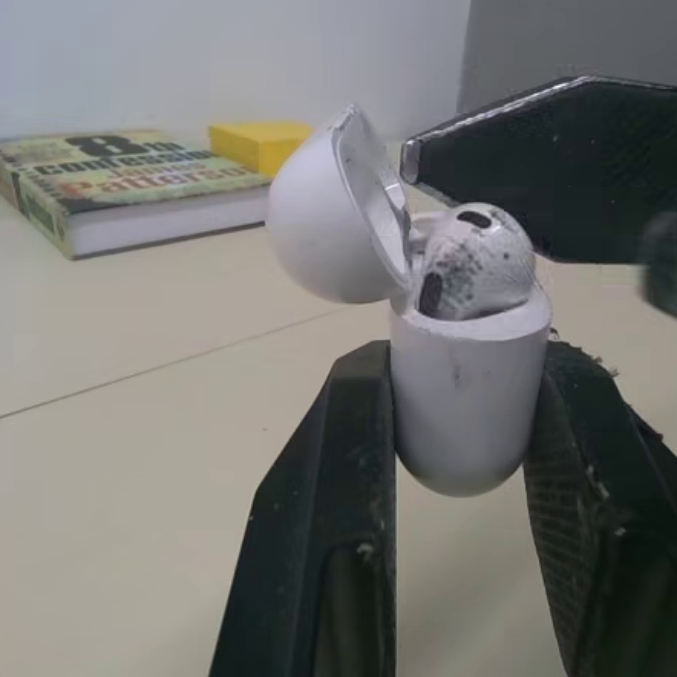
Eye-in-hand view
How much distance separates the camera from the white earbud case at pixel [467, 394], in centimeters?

7.2 centimeters

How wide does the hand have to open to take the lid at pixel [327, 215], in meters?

0.019 meters

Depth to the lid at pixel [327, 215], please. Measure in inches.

2.6 inches

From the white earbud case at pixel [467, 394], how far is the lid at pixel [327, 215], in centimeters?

2.7 centimeters

